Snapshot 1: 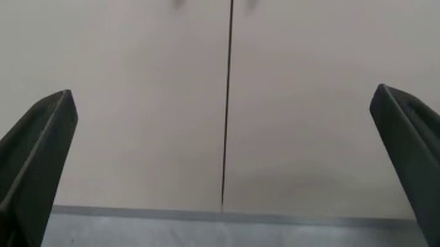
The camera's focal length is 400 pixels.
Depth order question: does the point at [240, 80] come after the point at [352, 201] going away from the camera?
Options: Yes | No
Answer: No
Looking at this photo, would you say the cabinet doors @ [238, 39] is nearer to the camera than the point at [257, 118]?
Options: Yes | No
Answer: Yes
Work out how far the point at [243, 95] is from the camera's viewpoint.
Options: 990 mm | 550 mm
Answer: 550 mm
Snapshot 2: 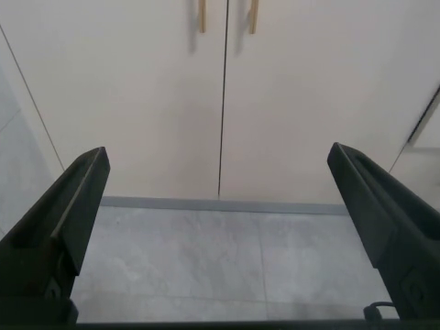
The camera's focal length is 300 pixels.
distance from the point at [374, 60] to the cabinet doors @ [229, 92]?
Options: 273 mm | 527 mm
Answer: 273 mm
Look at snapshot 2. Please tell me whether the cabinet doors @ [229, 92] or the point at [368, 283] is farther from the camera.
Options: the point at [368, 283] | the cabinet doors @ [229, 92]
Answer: the point at [368, 283]
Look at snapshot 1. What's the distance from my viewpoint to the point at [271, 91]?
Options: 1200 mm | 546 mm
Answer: 546 mm
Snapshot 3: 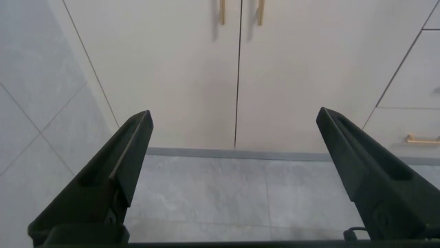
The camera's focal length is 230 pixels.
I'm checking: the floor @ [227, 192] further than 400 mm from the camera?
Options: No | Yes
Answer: Yes
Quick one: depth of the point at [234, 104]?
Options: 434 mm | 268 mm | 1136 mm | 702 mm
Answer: 702 mm
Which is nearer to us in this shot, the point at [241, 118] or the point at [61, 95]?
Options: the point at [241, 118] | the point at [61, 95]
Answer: the point at [61, 95]
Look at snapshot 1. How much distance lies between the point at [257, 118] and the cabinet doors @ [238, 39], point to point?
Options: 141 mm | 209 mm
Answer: 141 mm
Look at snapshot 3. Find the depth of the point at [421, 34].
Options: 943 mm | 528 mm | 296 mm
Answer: 528 mm
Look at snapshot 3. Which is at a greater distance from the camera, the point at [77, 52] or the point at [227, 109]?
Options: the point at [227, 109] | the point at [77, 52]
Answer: the point at [227, 109]
